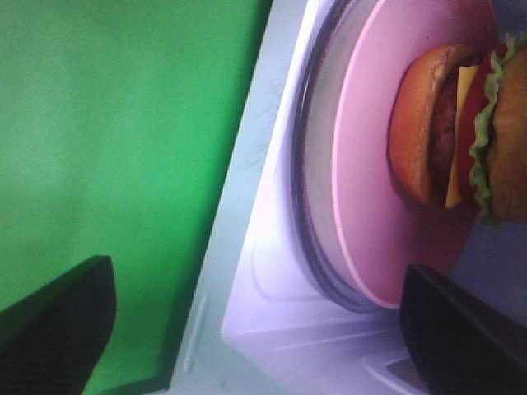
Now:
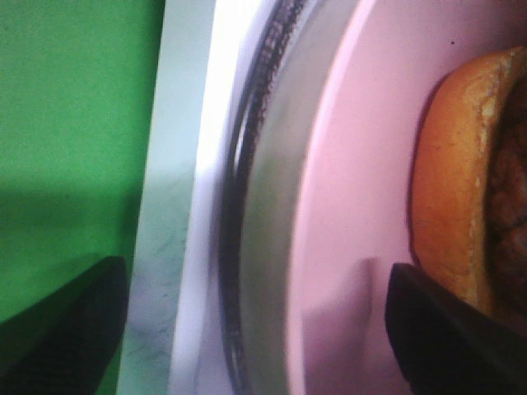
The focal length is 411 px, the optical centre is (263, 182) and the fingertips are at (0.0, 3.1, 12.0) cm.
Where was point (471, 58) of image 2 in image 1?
[434, 46]
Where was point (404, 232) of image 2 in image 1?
[385, 140]
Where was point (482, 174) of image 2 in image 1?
[430, 104]
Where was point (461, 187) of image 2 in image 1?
[418, 109]
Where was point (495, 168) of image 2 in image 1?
[437, 102]
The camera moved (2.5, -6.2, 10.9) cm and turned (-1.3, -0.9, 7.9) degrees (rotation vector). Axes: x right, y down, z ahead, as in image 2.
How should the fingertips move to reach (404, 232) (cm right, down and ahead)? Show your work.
Same point in image 1: (385, 140)
Lens distortion: small
With the camera's turn undone = (385, 140) rotated by (1.3, 0.9, -7.9) degrees = (385, 113)
Disparity in y = 113 − 232 = -119 px
Pixels from centre = 113 − 182 = -69 px
Depth = (focal length × move down − pixels from centre × move ahead) / disparity = (411 × (-6.2) − (-69) × 10.9) / (-119) = (-2548.2 − (-752.1)) / (-119) = -1796.1 / (-119) = 15.1 cm
Right of the camera = (x − centre x) × depth / focal length = (404 − 263) × 15.1 / 411 = 5.2 cm
Down from the camera = (y − centre y) × depth / focal length = (232 − 182) × 15.1 / 411 = 1.8 cm
Offset = (right, down, depth) − fingertips = (5.2, 1.8, 15.1) − (0.0, 3.1, 12.0) = (5.2, -1.3, 3.1) cm
Between the fingers? no
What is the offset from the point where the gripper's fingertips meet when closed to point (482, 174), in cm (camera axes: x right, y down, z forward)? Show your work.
Same point in image 1: (430, 104)
Lens distortion: small
With the camera's turn undone = (430, 104) rotated by (1.3, 0.9, -7.9) degrees = (425, 71)
Disparity in y = 71 − 174 = -103 px
Pixels from centre = 71 − 182 = -111 px
Depth = (focal length × move down − pixels from centre × move ahead) / disparity = (411 × (-6.2) − (-111) × 10.9) / (-103) = (-2548.2 − (-1209.9)) / (-103) = -1338.3 / (-103) = 13.0 cm
Right of the camera = (x − centre x) × depth / focal length = (482 − 263) × 13.0 / 411 = 6.9 cm
Down from the camera = (y − centre y) × depth / focal length = (174 − 182) × 13.0 / 411 = -0.3 cm
Offset = (right, down, depth) − fingertips = (6.9, -0.3, 13.0) − (0.0, 3.1, 12.0) = (6.9, -3.4, 1.0) cm
Between the fingers? no
